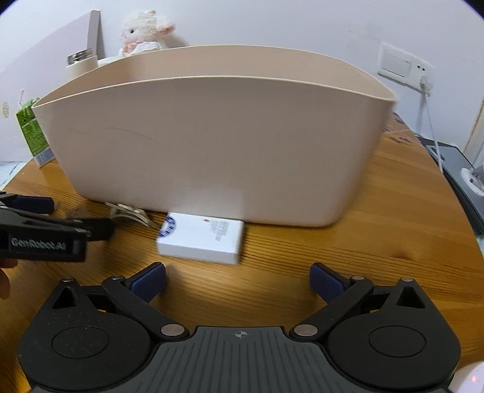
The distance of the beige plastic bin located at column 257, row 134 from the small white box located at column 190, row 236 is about 8.6 cm.
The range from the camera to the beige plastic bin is 11.1 cm.
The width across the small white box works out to 3.4 cm.
